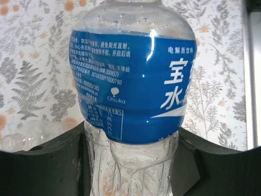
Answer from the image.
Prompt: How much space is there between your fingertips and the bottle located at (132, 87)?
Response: About 3.6 in.

